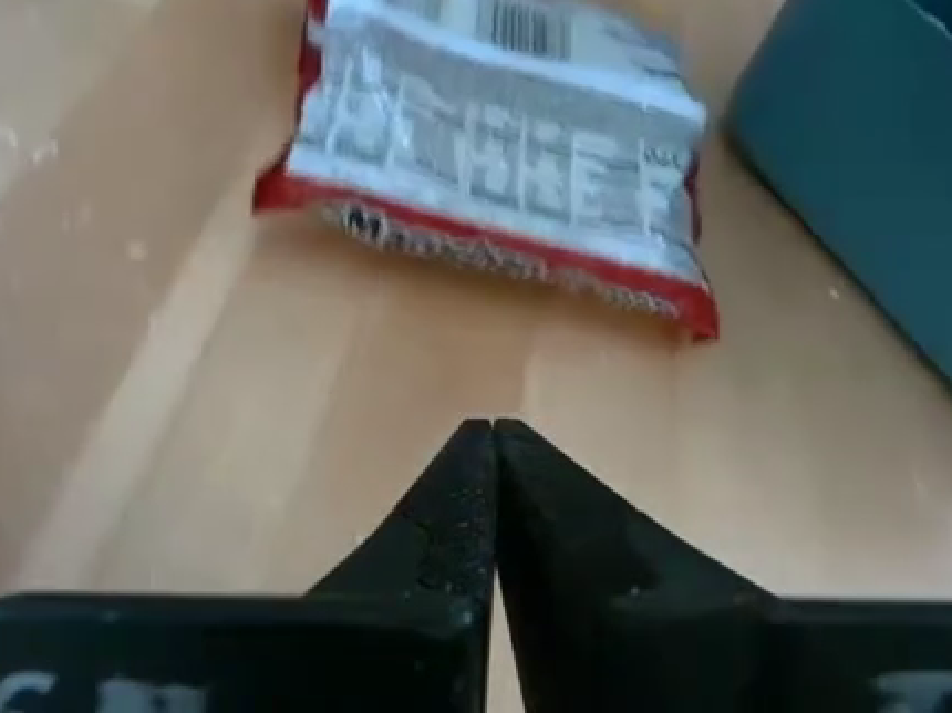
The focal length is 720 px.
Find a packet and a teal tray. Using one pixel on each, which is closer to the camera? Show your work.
Packet: at (494, 147), depth ≈ 19.8 cm
Teal tray: at (937, 184), depth ≈ 22.2 cm
Compare the depths: 19.8 < 22.2
Closer: packet
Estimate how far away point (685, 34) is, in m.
0.32
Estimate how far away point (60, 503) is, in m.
0.15
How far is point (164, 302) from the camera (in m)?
0.18
